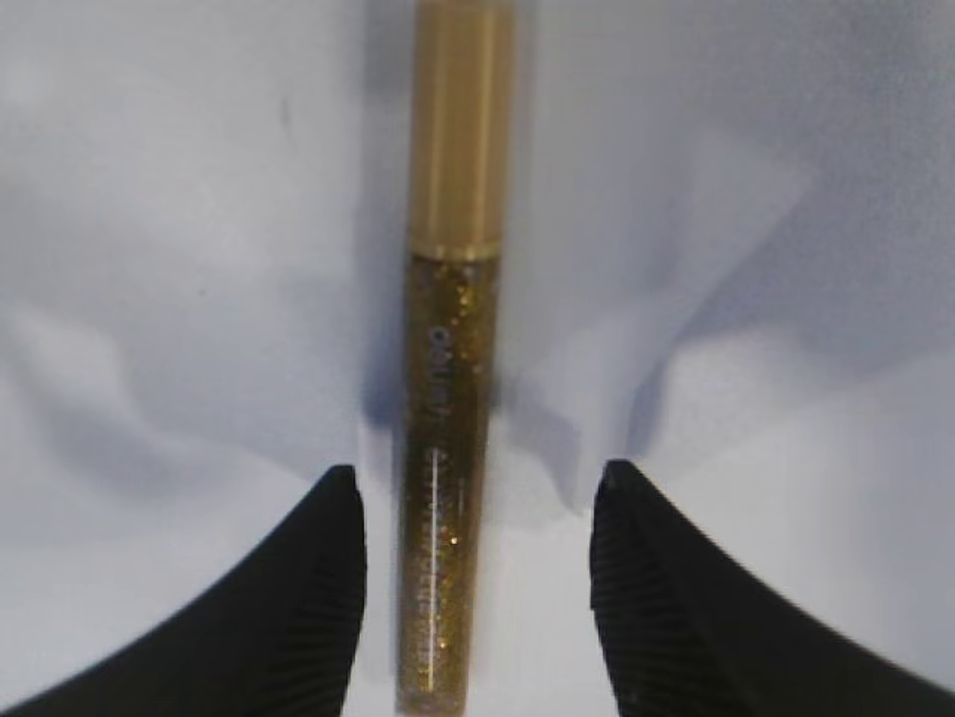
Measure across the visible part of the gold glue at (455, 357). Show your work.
True size: about 1.3 cm
Edge pixels: (406, 356), (492, 359)
Size in pixels = sqrt((492 - 406)^2 + (359 - 356)^2) = 86 px
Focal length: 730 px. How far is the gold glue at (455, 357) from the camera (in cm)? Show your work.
Depth = focal length * true size / size in pixels = 730 * 1.3 / 86 = 11.0 cm
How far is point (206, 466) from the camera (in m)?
0.14
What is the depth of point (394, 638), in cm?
15.1
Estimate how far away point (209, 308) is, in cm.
12.1
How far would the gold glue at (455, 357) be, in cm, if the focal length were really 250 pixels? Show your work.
Depth = focal length * true size / size in pixels = 250 * 1.3 / 86 = 3.8 cm
